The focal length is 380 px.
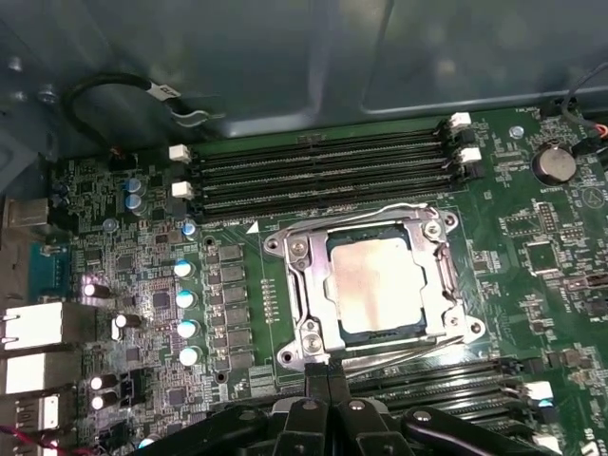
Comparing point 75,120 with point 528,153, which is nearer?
point 75,120

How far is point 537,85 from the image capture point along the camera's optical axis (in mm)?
204

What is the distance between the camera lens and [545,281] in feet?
0.64

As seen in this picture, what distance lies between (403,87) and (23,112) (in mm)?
168

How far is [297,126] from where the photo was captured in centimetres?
21.1

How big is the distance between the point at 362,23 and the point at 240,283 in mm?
127

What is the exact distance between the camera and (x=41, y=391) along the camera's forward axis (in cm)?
15.4

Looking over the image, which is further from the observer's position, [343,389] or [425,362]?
[425,362]

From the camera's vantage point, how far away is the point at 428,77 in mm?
184

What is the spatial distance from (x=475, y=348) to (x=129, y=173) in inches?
7.86

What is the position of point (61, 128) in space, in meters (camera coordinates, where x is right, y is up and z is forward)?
(-0.111, 0.048, 0.172)

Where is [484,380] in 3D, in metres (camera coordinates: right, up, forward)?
(0.087, -0.071, 0.178)

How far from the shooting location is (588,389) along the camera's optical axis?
0.594 ft

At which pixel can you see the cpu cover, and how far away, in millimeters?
(306, 286), 185 millimeters

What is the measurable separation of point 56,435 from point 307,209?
0.15 meters

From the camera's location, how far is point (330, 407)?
119 mm

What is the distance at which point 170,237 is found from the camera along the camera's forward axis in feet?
0.63
